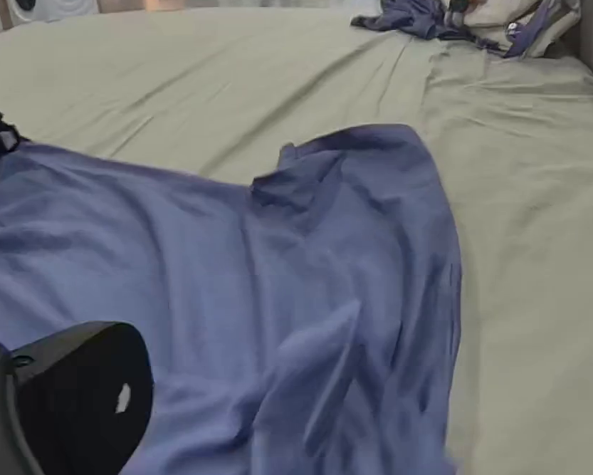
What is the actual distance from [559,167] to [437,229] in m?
0.196

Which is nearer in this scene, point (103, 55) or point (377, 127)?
point (377, 127)

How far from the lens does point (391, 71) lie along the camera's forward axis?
0.599 meters

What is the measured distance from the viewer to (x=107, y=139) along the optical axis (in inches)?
20.13

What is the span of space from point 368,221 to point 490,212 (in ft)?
0.390

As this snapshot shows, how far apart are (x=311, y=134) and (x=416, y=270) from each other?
24.7 cm

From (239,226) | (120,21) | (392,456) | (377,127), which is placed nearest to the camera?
(392,456)

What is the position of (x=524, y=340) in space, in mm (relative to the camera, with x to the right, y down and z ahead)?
(154, 81, 252)

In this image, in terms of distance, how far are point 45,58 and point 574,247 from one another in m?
1.137

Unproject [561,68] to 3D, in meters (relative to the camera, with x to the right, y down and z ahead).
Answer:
(0.461, -0.279, 0.556)

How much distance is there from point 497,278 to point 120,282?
0.306m

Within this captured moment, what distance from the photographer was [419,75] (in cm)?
58.0

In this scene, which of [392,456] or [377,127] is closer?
[392,456]

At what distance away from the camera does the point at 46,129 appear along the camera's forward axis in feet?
1.815

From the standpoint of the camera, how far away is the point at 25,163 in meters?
0.468

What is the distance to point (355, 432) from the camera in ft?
0.735

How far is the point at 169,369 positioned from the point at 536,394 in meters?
0.239

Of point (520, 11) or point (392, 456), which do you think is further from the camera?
point (520, 11)

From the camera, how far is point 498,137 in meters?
0.429

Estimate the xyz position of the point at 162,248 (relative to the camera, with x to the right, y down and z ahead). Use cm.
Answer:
(-12.0, 1.3, 35.8)

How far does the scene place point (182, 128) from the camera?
0.515 m

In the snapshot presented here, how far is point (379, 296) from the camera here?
28.3 centimetres

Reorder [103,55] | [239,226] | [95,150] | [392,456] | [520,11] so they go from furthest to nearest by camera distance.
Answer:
[103,55]
[520,11]
[95,150]
[239,226]
[392,456]
